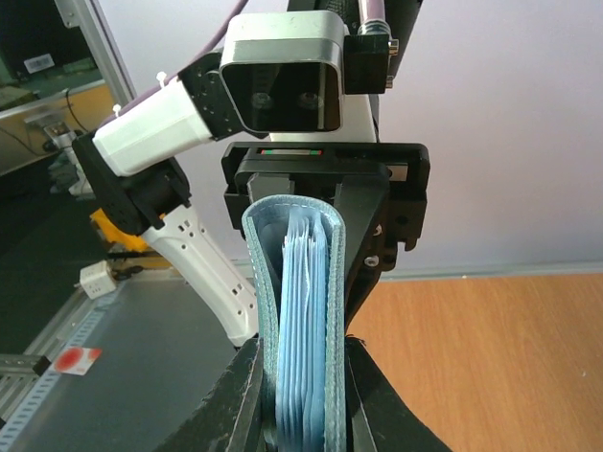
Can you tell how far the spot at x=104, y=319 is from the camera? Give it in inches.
About 31.3in

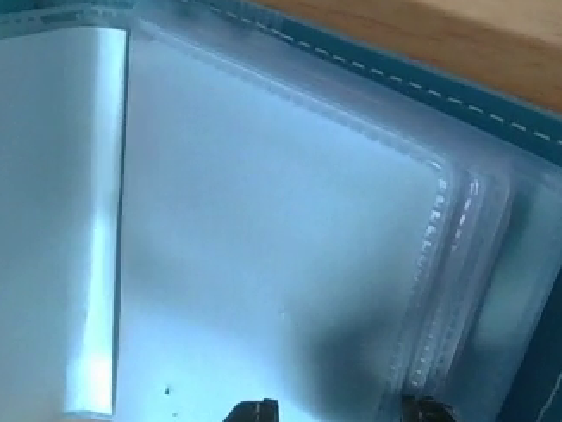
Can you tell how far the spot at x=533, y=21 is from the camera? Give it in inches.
About 3.2in

